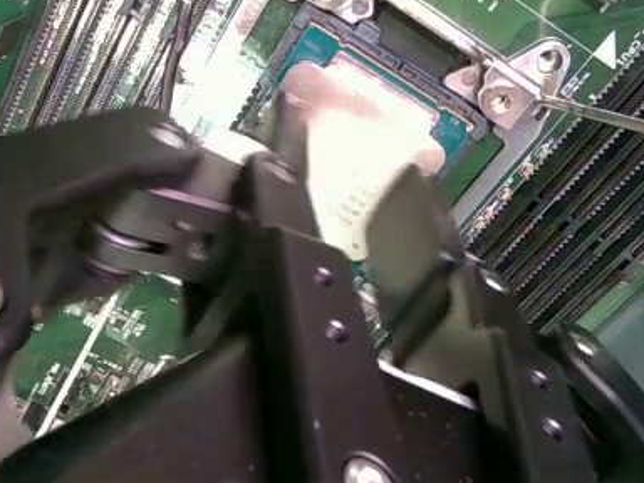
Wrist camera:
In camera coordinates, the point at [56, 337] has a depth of 8.0 in.
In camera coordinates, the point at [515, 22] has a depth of 5.8 in.
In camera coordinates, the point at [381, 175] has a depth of 6.2 in.
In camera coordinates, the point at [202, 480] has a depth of 2.5 in.
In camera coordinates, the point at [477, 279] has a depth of 4.5 in.
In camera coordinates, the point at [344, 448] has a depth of 2.6 in.
